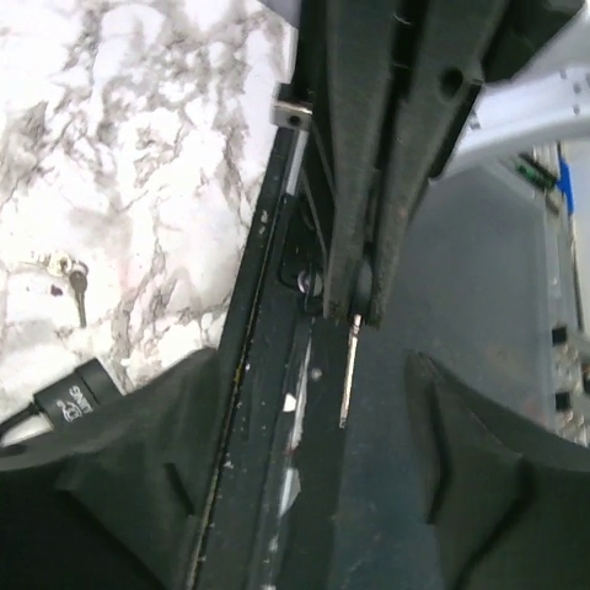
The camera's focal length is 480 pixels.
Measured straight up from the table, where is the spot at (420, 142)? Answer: 32.5 cm
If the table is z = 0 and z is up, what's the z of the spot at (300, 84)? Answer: 27.9 cm
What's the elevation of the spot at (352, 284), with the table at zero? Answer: 29.4 cm
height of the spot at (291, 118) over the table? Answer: 26.6 cm
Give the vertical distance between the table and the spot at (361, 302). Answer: 29.3 cm
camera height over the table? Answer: 41.1 cm
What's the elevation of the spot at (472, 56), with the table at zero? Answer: 34.6 cm
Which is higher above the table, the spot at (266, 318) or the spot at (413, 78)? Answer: the spot at (413, 78)
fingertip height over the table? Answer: 28.7 cm
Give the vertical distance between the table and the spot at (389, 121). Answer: 32.1 cm
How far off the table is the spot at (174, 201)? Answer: 0.0 cm
